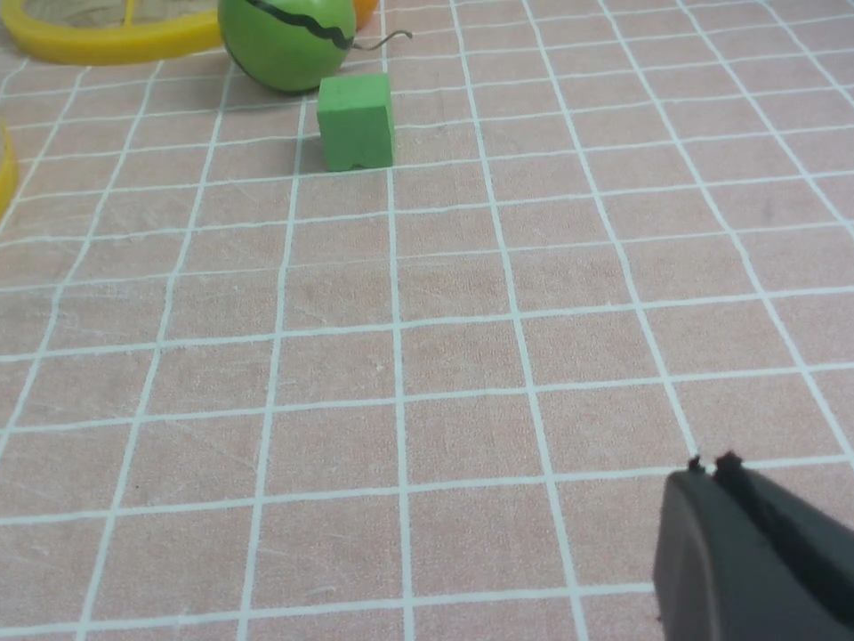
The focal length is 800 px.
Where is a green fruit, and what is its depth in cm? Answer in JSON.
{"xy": [287, 36], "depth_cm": 43.8}
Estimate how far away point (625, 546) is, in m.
0.25
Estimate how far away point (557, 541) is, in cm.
25.5
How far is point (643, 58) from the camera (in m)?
0.48
